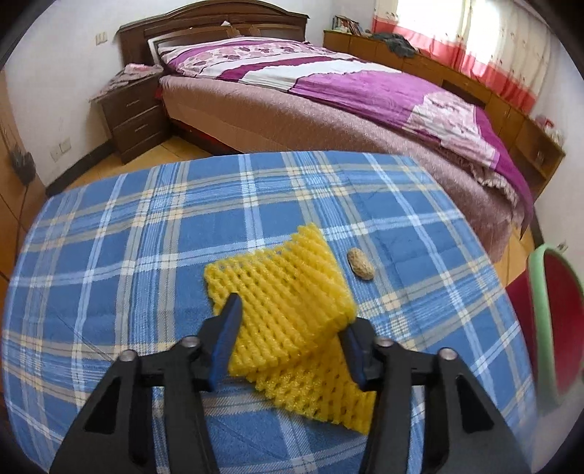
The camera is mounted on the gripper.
How much more distant than the spot at (401, 340) is the spot at (384, 194)? A rough figure will do. Don't use digits.
=> three inches
Depth-wise, which is further back, the spot at (309, 78) or the spot at (300, 155)?
=> the spot at (309, 78)
I'd like the distance from the camera to the spot at (425, 145). A rough figure will do. Don't use digits.
=> twenty inches
Tell me the distance between the spot at (309, 78) and the spot at (425, 145). A rough figure will do. Don't use digits.
=> nineteen inches
Let me know the depth of the spot at (336, 167). A rough figure will do. Don't use digits.
=> nine inches
Range to the spot at (423, 121)? A rough figure will do. Don't use digits.
=> twenty inches
How far would I have to move to get from the spot at (423, 121) to the spot at (336, 167) in a straight line? A rough figure will do. Don't use digits.
=> twenty inches
